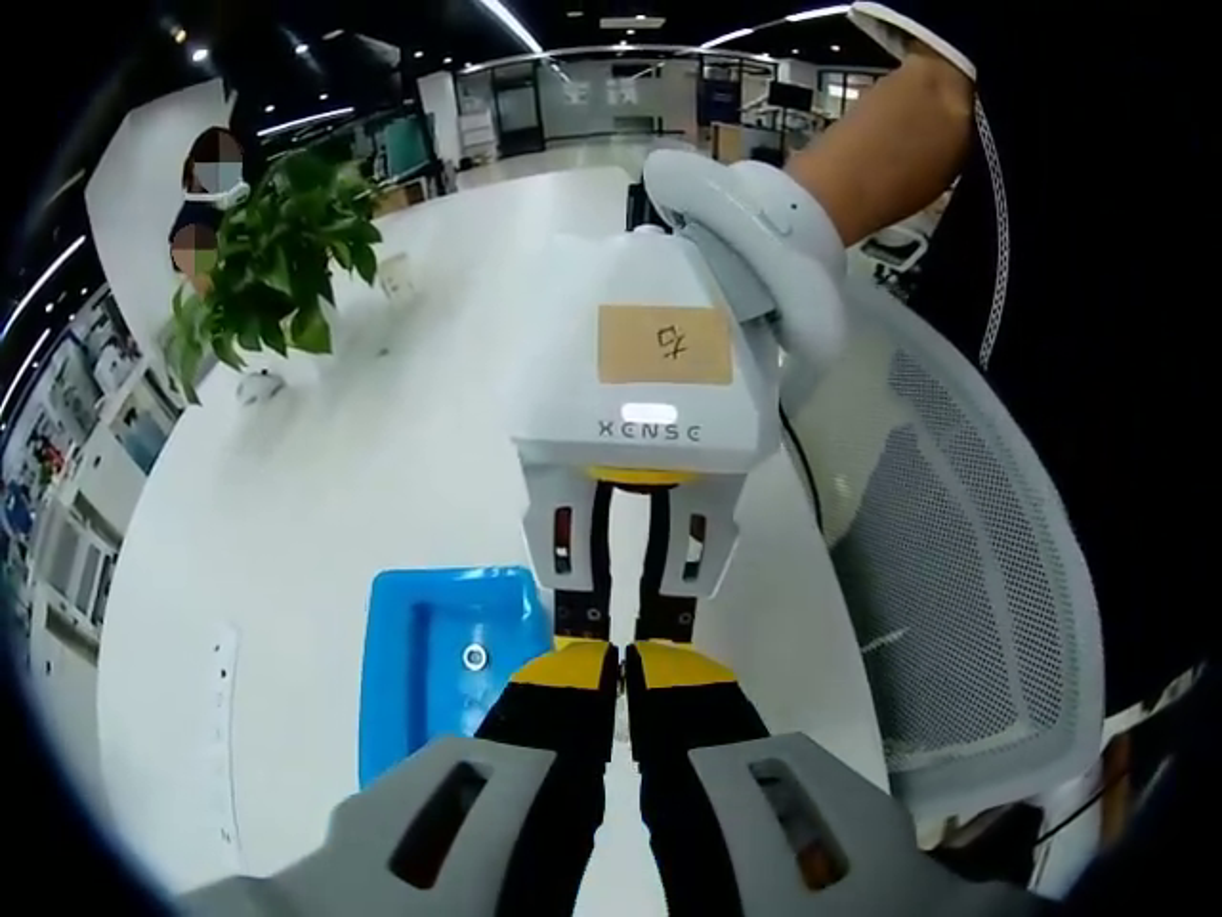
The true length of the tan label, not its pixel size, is 26 mm.
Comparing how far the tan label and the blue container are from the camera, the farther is the blue container.
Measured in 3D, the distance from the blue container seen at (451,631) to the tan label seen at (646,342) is 275 mm.
